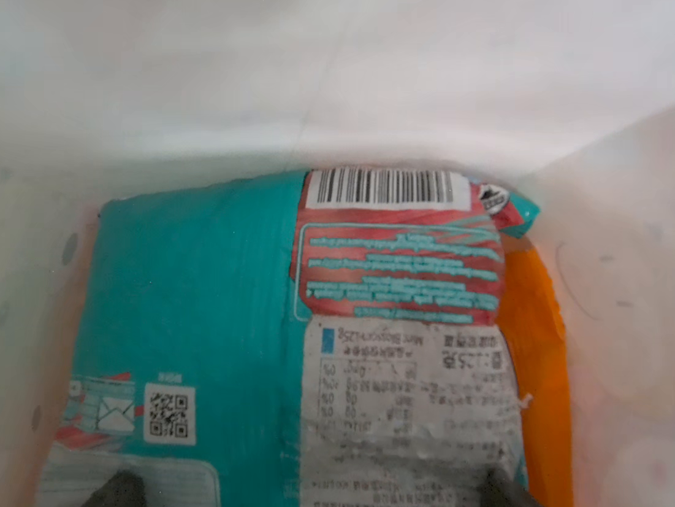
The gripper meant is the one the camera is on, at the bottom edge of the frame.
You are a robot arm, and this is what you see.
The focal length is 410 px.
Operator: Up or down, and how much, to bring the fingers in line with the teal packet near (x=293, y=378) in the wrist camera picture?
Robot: Up by 3 cm
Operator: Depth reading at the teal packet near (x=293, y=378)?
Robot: 9 cm
